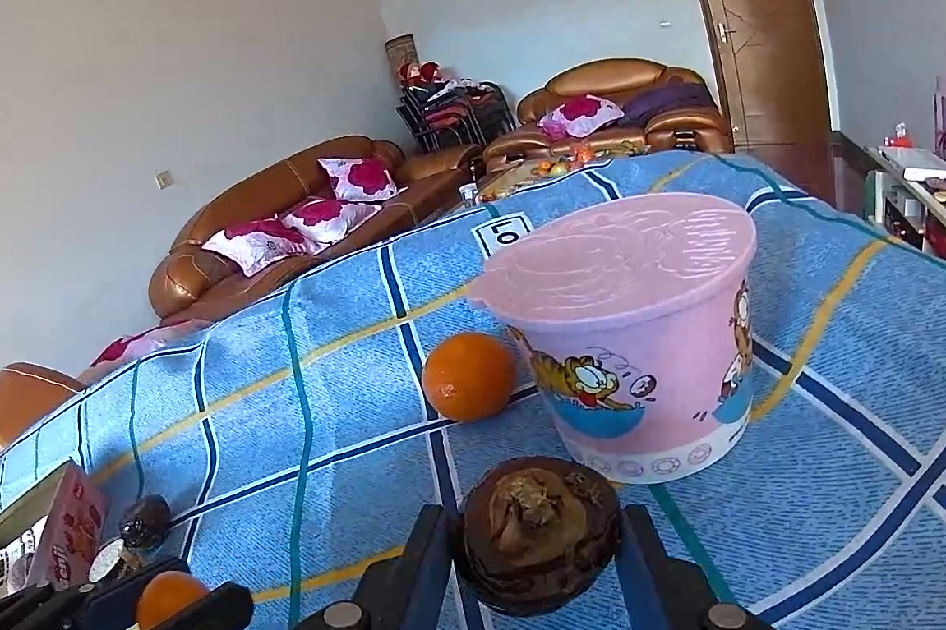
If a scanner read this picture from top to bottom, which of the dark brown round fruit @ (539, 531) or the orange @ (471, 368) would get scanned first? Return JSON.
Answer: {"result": "the orange"}
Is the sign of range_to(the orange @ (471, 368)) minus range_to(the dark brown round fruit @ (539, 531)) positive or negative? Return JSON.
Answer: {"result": "positive"}
